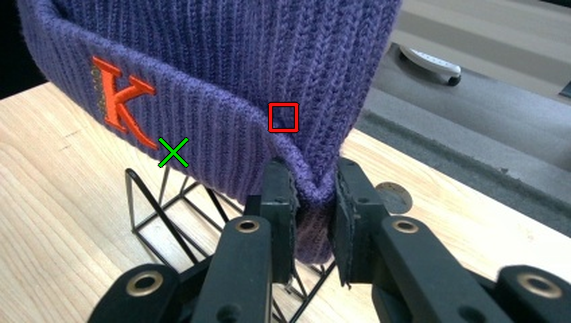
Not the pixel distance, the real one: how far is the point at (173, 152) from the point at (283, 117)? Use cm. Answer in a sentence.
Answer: The straight-line distance between the point at (173, 152) and the point at (283, 117) is 5.5 centimeters.
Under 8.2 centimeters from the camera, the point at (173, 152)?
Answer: no
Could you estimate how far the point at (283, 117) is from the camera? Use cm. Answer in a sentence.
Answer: From where the picture was taken, the point at (283, 117) is about 8.5 centimeters away.
